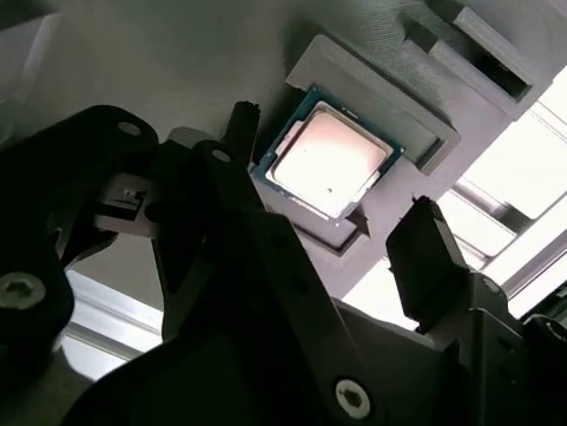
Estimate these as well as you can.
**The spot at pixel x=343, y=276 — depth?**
7.7 in.

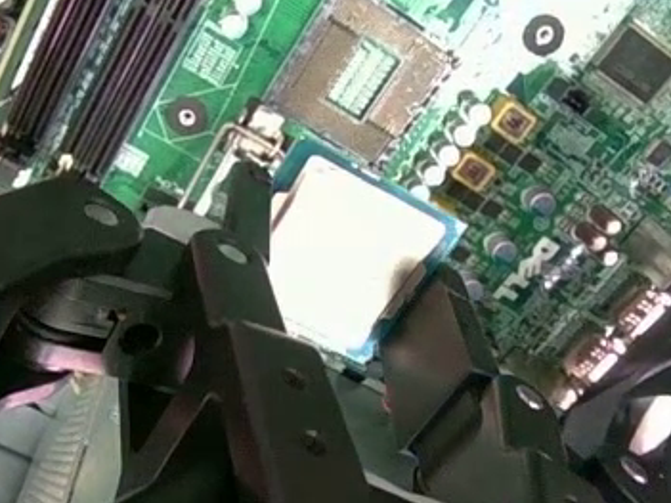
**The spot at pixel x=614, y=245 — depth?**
10.1 in.

